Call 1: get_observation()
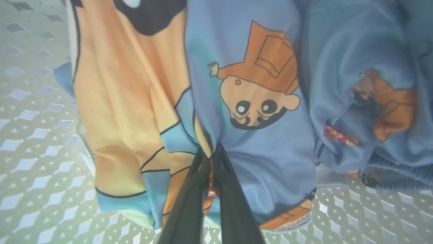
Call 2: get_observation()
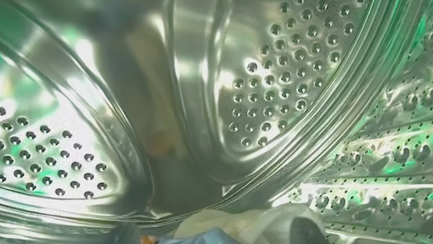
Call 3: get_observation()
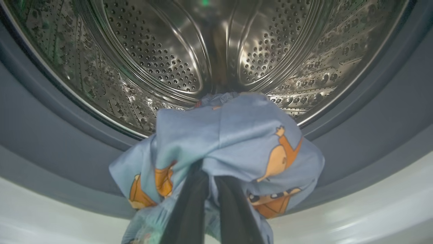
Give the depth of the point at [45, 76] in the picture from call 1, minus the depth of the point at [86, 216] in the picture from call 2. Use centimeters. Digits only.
-28.4
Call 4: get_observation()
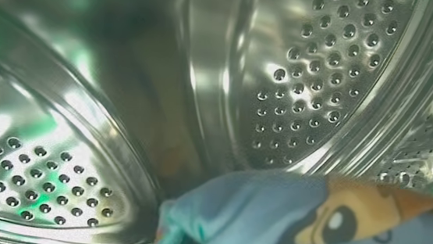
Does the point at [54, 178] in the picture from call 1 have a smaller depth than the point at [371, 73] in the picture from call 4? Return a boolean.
True
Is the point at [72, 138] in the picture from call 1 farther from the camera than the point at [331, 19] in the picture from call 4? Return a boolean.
False
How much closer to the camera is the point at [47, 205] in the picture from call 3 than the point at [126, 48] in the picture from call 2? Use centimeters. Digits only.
20.6
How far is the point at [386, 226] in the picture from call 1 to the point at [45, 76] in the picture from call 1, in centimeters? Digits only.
24.1
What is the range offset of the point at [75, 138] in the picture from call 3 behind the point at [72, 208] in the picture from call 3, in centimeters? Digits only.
2.8
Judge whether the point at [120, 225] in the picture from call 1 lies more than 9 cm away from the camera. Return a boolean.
True
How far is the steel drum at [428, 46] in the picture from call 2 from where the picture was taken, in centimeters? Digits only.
30.2
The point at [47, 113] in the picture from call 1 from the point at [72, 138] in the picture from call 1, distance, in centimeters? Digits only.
2.5
